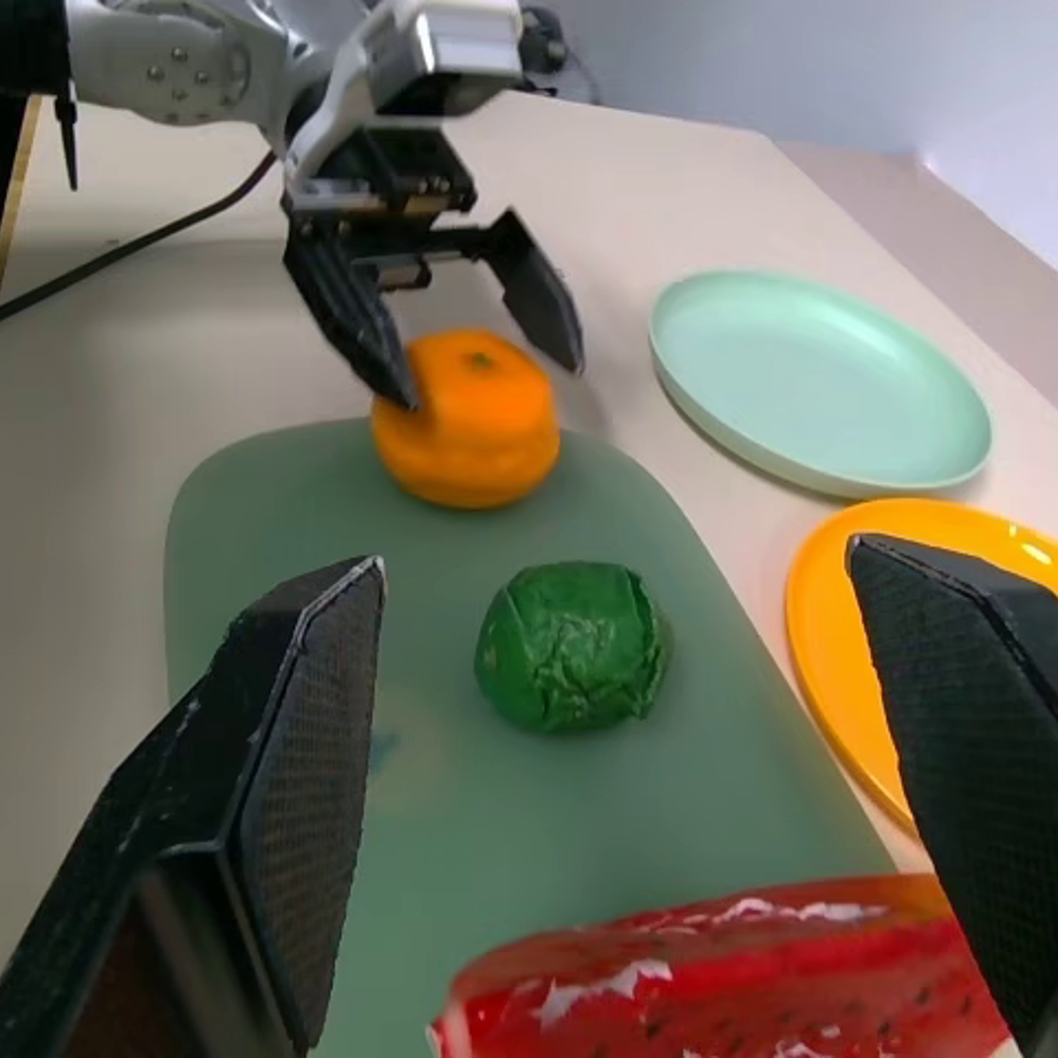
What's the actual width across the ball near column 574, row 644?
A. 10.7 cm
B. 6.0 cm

B

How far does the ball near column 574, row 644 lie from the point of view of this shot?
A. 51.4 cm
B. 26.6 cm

B

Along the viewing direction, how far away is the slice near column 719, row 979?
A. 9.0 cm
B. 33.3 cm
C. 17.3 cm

C

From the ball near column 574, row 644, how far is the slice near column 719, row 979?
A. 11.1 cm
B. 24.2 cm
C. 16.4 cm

A

